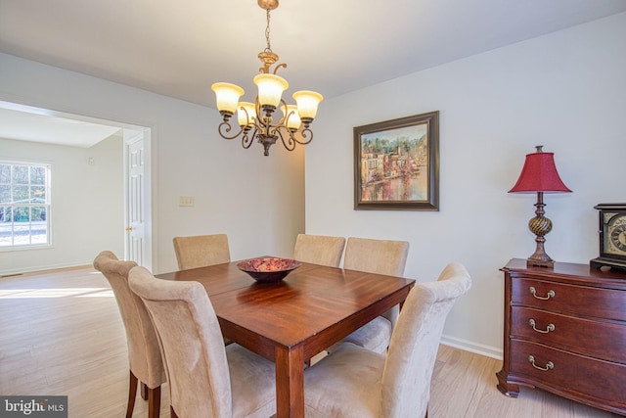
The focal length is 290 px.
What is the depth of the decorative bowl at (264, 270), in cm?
177.4
